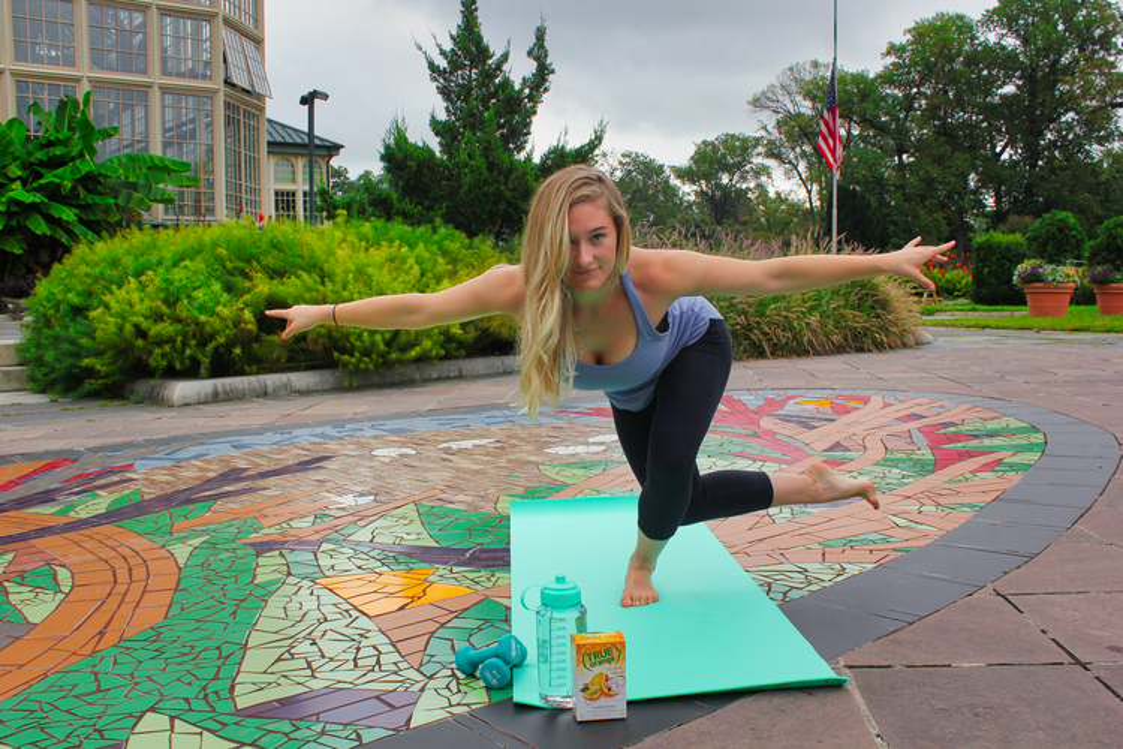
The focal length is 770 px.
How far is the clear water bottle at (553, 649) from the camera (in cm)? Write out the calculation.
Edge pixels: (547, 582), (571, 707)
Real size ≈ 32.5 cm
Size in pixels = √((571 − 547)² + (707 − 582)²) = 127 px
Depth = focal length × real size / size in pixels = 770 × 32.5 / 127 = 197.0 cm
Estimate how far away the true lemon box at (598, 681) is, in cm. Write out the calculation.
Edge pixels: (596, 632), (600, 720)
Real size ≈ 21.1 cm
Size in pixels = √((600 − 596)² + (720 − 632)²) = 88 px
Depth = focal length × real size / size in pixels = 770 × 21.1 / 88 = 184.6 cm
